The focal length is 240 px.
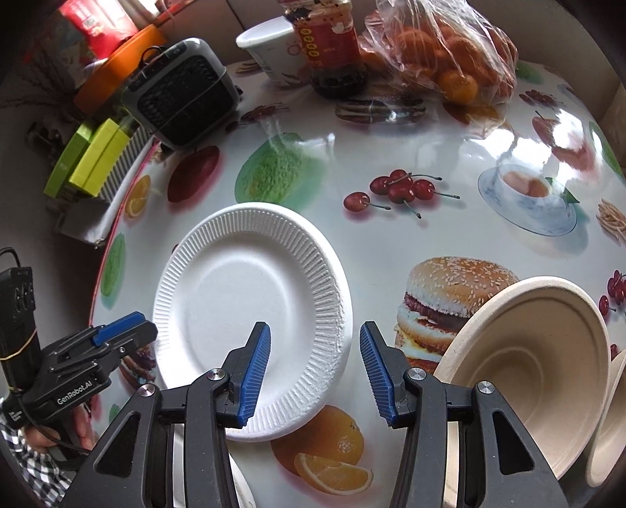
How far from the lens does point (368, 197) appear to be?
0.17 metres

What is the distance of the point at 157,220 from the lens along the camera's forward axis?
0.804 ft

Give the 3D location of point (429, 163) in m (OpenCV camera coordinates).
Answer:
(0.094, -0.082, 0.165)

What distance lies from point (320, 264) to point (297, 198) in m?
0.07

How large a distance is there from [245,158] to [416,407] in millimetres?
248

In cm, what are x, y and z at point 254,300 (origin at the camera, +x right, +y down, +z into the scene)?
(-4.1, 2.5, 16.7)

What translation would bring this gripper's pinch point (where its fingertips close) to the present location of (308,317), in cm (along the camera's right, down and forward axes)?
(-0.3, -0.4, 2.0)

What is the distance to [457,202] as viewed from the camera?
150mm

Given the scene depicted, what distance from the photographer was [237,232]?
0.593 ft

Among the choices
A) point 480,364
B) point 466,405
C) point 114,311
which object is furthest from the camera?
point 114,311

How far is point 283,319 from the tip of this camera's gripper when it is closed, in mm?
34

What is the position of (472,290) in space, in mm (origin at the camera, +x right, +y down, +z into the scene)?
(104, 16, 131)

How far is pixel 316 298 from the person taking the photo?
146mm

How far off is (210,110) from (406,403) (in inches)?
12.91

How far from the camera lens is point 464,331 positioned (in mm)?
86

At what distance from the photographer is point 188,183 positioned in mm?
244

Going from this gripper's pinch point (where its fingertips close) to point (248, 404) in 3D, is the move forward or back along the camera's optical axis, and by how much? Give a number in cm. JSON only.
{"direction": "back", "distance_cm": 5.7}

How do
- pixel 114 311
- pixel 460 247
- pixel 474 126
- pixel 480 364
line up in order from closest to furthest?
pixel 480 364 → pixel 460 247 → pixel 474 126 → pixel 114 311

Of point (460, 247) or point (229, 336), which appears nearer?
point (460, 247)

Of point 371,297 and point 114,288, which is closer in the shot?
point 371,297

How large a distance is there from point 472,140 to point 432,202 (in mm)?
87

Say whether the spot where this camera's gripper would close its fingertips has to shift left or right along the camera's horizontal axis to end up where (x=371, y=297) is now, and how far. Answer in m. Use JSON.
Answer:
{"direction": "right", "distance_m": 0.037}

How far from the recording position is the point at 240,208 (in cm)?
17.8

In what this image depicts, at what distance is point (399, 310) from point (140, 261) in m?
0.28

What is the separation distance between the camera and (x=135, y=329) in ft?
0.50

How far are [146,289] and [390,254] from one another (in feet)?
0.80

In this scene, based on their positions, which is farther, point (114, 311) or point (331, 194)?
point (114, 311)
